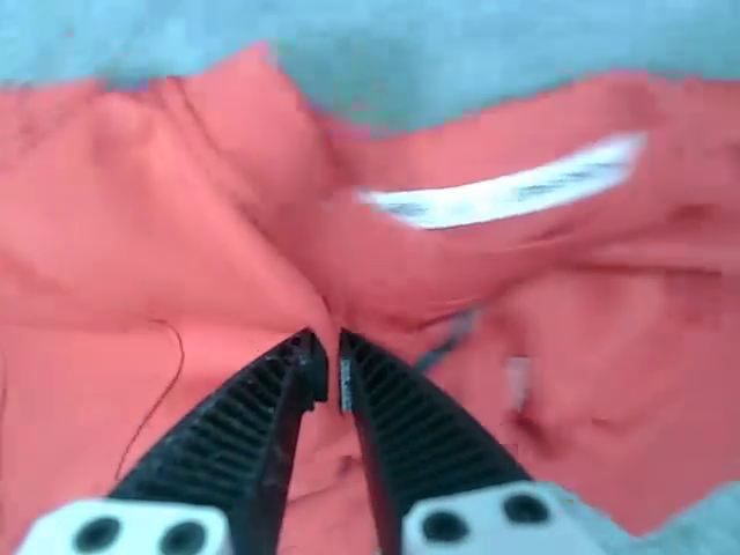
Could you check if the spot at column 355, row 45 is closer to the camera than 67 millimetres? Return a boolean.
false
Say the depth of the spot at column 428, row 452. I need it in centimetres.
Approximately 9.2 centimetres.
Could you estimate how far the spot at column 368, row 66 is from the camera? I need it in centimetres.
Roughly 14.7 centimetres.
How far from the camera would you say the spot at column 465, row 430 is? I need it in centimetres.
The depth is 9.6 centimetres.
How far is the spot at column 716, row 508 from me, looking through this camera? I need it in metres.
Approximately 0.194 metres.
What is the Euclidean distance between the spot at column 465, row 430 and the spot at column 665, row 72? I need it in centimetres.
roughly 11.9 centimetres
